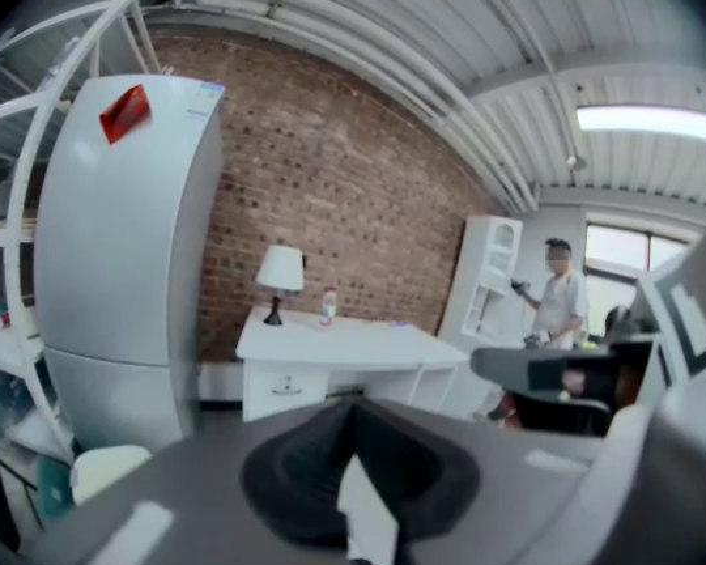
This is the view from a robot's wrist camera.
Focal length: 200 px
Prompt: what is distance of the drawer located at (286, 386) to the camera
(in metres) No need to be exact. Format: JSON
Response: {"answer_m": 0.67}

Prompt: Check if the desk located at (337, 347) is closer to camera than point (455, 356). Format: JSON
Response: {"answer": true}

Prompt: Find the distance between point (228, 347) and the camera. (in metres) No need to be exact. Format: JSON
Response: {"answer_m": 1.02}

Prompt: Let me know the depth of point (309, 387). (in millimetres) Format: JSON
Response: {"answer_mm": 700}

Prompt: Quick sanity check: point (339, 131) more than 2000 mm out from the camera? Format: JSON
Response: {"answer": false}

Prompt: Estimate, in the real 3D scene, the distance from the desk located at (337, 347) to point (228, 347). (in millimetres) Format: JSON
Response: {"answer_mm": 731}

